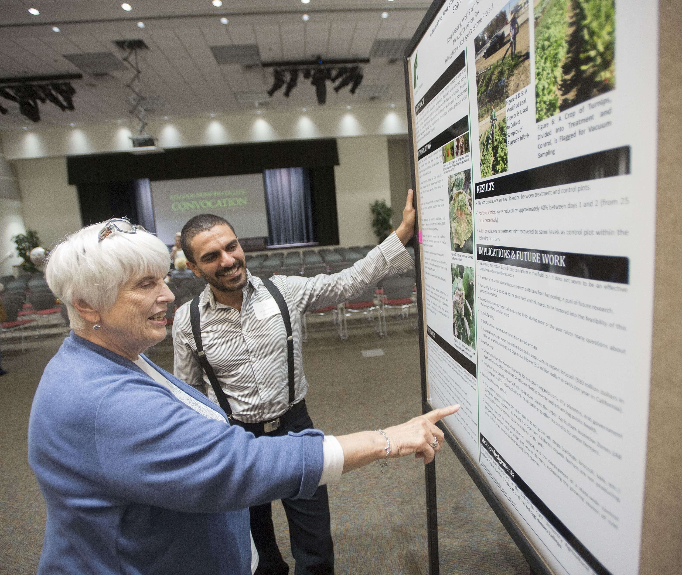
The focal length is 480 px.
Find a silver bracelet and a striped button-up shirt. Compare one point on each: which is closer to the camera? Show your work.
Silver bracelet: pixel (386, 449), depth ≈ 85.4 cm
Striped button-up shirt: pixel (266, 337), depth ≈ 127.6 cm
Comparison: 85.4 < 127.6
Answer: silver bracelet
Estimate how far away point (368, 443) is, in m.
0.852
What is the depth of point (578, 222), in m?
0.592
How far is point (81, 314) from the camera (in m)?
0.843
